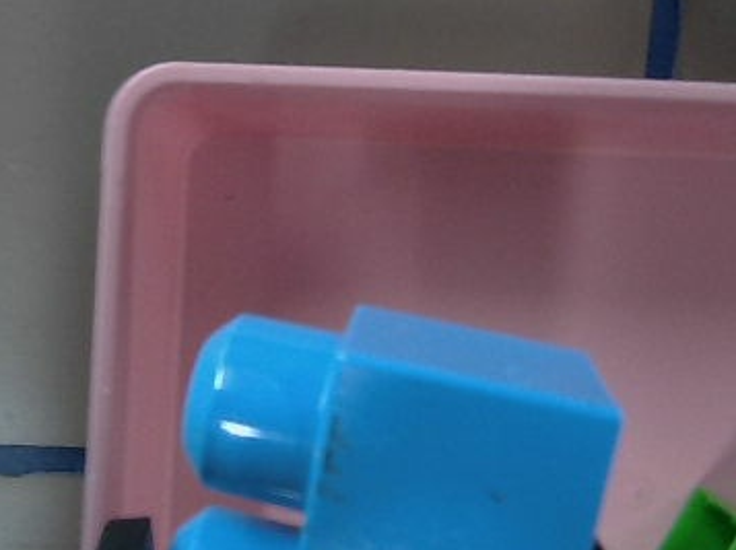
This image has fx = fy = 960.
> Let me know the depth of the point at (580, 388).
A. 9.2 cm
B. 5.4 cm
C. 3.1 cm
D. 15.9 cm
D.
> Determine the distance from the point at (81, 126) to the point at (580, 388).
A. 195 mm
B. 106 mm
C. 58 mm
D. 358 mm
A.
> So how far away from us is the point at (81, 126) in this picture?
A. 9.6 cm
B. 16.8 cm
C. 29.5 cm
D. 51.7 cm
C.
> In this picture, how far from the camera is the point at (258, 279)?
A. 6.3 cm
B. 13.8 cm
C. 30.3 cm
C.
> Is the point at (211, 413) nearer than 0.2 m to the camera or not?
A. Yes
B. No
A.
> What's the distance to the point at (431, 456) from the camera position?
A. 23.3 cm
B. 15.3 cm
B.
